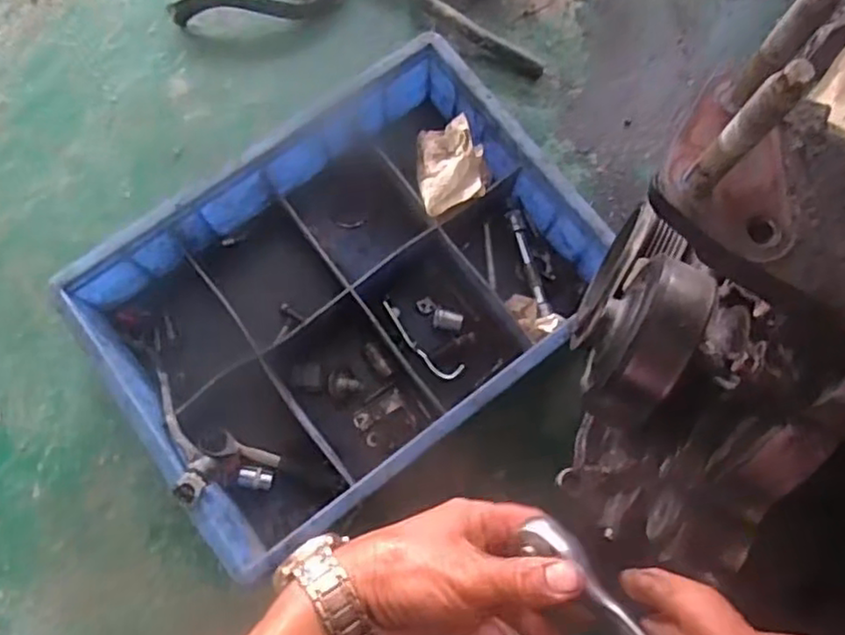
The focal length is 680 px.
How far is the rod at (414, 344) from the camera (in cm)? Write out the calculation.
Edge pixels: (382, 304), (463, 371)
Real size ~ 10.4 cm
Size in the image = sqrt((463 - 382)**2 + (371 - 304)**2) = 105 px
Depth = focal length * real size / size in the image = 680 * 10.4 / 105 = 67.4 cm
